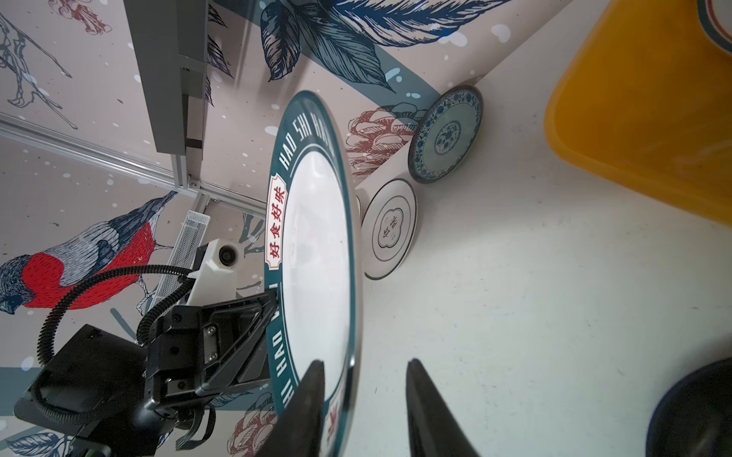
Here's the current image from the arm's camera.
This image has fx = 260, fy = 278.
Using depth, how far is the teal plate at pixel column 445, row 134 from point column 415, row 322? It comes to 27.7 centimeters.
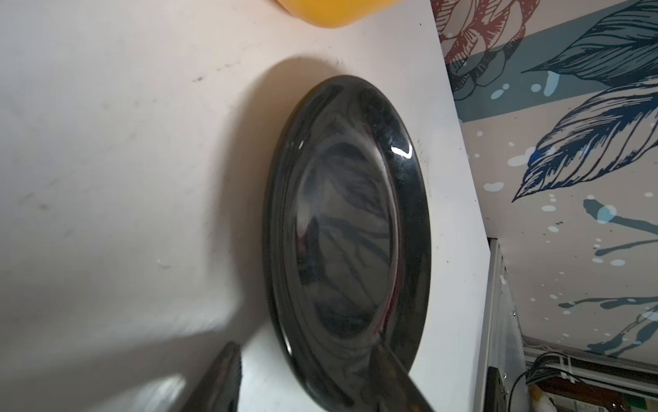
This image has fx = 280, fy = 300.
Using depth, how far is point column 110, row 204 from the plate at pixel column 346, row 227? It comes to 10.2 centimeters.
